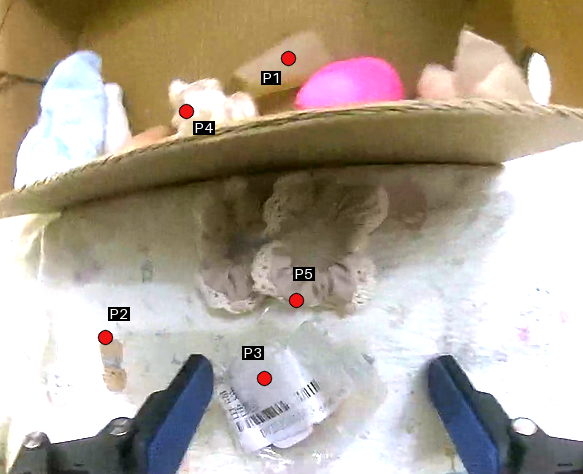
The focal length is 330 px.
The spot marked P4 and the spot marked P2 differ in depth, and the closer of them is the spot marked P4.
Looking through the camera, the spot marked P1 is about 5.3 inches away.
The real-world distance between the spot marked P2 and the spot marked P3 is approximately 3.9 inches.
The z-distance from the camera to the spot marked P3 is 4.4 inches.
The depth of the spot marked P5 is 4.6 inches.
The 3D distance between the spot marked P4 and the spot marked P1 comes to 2.0 inches.
